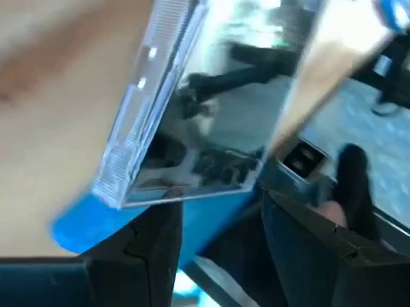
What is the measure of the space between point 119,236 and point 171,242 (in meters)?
0.02

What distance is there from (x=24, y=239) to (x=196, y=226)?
13.6 centimetres

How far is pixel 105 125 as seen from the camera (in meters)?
0.14

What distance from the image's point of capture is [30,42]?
96 mm

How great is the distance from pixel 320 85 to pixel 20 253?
1.093 feet

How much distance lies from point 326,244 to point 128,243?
0.05 meters

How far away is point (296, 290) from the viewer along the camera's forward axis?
0.257 feet

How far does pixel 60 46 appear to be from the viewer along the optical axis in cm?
10.4

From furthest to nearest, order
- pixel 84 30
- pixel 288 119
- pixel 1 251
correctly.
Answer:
pixel 288 119, pixel 1 251, pixel 84 30

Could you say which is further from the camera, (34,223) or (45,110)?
(34,223)

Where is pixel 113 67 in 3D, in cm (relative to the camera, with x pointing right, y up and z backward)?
(-4.1, 3.9, -12.5)

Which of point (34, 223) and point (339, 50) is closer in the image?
point (34, 223)

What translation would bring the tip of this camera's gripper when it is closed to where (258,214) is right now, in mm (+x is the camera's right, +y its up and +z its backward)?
(56, -55, -230)

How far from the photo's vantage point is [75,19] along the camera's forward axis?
102 millimetres

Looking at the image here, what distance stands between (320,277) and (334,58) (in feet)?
1.03

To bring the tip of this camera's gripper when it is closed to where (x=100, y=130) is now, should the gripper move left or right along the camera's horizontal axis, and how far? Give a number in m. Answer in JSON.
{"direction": "left", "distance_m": 0.062}

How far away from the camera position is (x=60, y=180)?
0.14m

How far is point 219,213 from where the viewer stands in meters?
0.27

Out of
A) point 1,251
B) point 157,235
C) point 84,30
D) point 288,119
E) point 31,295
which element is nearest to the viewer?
point 31,295

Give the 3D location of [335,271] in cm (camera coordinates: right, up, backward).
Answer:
(2.9, -2.6, -6.1)

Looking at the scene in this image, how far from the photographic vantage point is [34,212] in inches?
5.32

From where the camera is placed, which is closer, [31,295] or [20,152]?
[31,295]

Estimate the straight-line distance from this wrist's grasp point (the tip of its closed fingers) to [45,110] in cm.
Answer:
8.4

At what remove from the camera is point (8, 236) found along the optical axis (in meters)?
0.13

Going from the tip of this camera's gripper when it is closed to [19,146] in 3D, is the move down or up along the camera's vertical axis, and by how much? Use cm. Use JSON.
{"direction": "up", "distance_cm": 2.3}

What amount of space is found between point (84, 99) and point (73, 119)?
0.01 m

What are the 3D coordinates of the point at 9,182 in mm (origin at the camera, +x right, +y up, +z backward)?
(-84, -12, -117)
